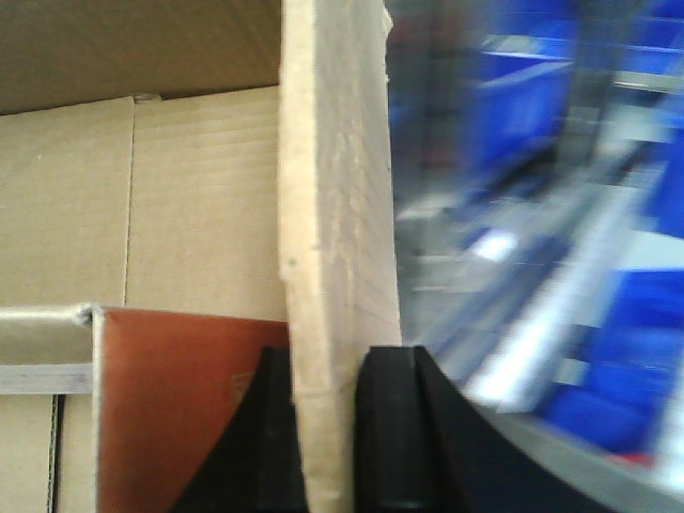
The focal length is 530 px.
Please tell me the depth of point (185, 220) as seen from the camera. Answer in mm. 307 mm.
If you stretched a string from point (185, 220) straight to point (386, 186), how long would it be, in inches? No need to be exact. 6 in.
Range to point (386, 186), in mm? 199 mm.
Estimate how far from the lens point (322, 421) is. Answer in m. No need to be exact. 0.08 m.
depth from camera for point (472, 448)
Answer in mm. 75 mm.
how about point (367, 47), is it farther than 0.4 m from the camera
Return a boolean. False
